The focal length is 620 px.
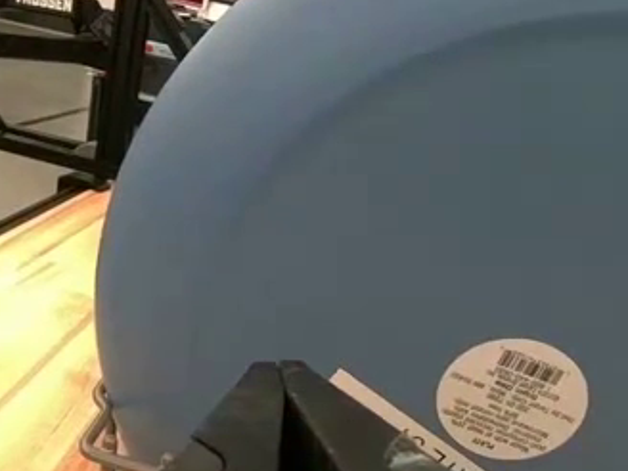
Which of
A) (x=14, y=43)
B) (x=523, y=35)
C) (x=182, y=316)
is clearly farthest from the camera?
(x=14, y=43)

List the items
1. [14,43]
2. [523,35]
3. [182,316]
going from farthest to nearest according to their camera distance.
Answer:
[14,43], [182,316], [523,35]

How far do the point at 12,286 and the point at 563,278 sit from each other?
43.0 centimetres

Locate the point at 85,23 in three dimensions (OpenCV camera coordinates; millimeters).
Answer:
(-304, -280, 800)

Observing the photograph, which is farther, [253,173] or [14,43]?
[14,43]

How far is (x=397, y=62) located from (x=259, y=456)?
0.320ft

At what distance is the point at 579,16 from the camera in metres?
0.135

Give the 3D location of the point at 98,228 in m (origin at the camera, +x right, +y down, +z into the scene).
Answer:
(-0.221, -0.007, 0.609)

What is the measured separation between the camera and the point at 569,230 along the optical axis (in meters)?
0.147

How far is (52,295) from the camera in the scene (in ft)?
1.517

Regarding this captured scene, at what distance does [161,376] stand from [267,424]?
0.104 m

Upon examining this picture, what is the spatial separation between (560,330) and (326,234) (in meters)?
0.059

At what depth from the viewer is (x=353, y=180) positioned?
0.148 metres

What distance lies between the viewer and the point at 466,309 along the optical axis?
0.155 metres

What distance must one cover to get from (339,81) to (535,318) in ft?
0.236

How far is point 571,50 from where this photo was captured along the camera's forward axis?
0.137m

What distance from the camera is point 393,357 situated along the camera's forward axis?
0.527ft

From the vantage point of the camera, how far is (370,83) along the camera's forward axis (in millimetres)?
141

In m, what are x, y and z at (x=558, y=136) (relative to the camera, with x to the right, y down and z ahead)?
(0.051, -0.020, 0.142)

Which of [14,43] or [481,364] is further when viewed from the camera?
[14,43]

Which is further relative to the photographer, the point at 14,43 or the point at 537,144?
the point at 14,43

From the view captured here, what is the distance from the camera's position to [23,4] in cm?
76.9

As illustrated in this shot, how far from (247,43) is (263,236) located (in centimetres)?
4.6
